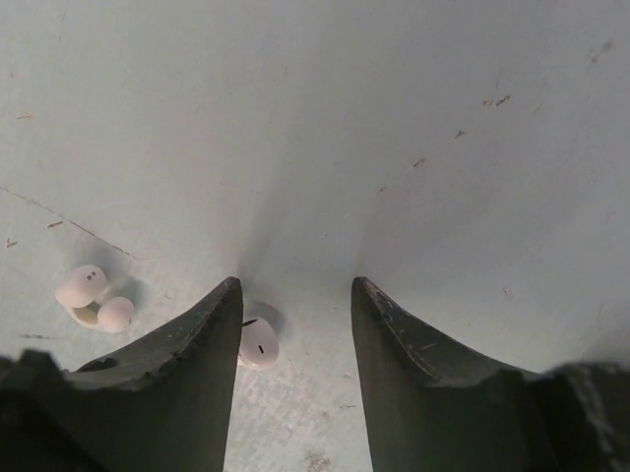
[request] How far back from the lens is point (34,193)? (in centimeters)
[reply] 14.4 cm.
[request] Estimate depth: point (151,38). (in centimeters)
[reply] 13.1 cm.
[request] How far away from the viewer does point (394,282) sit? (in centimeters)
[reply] 15.2 cm.
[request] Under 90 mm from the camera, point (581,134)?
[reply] No.
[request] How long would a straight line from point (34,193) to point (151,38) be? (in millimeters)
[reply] 68 mm.
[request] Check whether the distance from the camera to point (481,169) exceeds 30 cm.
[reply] No.
